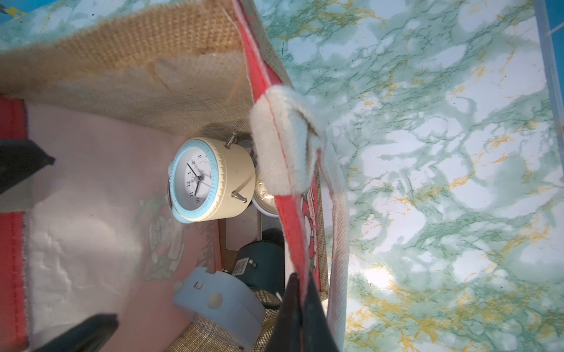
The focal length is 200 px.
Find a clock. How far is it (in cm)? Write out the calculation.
Location: (210, 167)
Edge pixels: (206, 138), (215, 219)
Size in the image = sqrt((215 - 206)^2 + (219 - 138)^2) = 81 px
Real size: about 7.9 cm
Distance = focal length * real size / size in the image = 200 * 7.9 / 81 = 19.5 cm
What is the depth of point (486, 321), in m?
0.264
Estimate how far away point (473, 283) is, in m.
0.267
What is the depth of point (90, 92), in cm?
12.9
